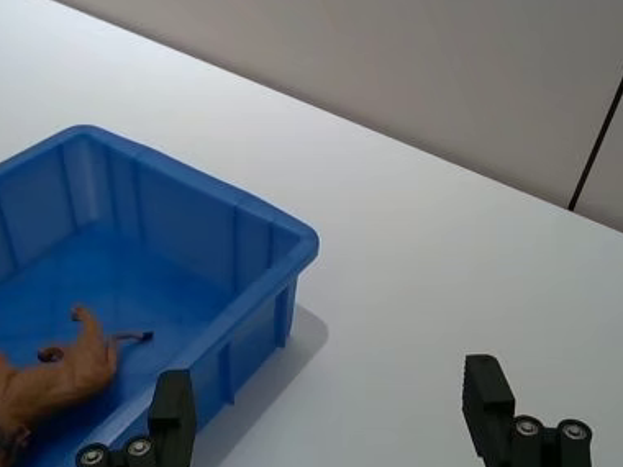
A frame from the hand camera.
The camera sees the spot at pixel (x=127, y=182) at a depth of 15.2 inches.
The distance between the lens and the spot at pixel (x=15, y=382) is 11.8 inches.
Looking through the camera, the spot at pixel (x=553, y=233) is about 18.2 inches away.
The spot at pixel (x=553, y=233) and the spot at pixel (x=494, y=115) sit about 3.9 inches from each other.
Along the camera's viewing axis, the spot at pixel (x=133, y=97) is 22.0 inches out.
Out of the spot at pixel (x=494, y=115) and the spot at pixel (x=46, y=236), the one further from the camera is the spot at pixel (x=494, y=115).
Looking through the camera, the spot at pixel (x=464, y=230) is about 18.1 inches away.
